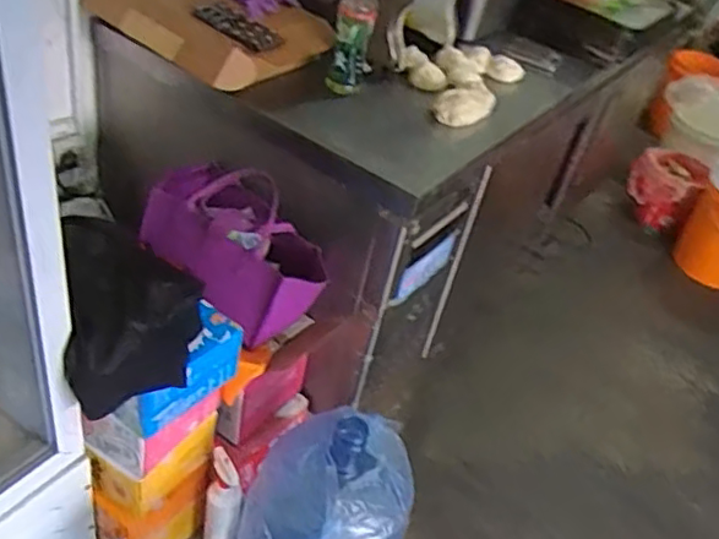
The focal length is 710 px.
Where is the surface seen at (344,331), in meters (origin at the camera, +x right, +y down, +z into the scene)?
(-0.029, 0.123, 1.409)

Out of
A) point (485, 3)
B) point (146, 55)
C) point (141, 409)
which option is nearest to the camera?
point (141, 409)

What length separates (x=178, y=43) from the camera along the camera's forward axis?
1.344m

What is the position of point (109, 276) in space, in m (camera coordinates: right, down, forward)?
(-0.366, 0.010, 1.049)

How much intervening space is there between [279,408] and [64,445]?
49.4cm

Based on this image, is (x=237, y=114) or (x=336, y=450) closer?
(x=336, y=450)

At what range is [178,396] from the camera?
1.136m

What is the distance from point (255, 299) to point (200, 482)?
16.19 inches

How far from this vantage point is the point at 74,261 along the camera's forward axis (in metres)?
1.023

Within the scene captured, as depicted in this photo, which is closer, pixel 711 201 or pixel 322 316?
pixel 322 316

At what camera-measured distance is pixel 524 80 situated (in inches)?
65.84

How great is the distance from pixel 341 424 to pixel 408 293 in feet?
1.079

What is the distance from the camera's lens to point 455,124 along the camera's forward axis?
4.628 feet

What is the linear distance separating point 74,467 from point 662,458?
61.06 inches

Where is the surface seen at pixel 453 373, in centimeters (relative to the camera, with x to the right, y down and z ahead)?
(26.6, 29.2, 199.4)

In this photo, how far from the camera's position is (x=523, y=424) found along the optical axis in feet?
6.405

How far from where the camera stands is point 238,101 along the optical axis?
1.340m

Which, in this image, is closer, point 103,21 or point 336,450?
point 336,450

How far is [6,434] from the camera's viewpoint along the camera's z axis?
1169mm

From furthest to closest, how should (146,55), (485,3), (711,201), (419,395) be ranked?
(711,201), (419,395), (485,3), (146,55)

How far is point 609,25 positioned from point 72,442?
5.886 feet

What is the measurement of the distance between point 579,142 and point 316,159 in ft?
3.344

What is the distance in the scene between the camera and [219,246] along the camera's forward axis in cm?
123.7
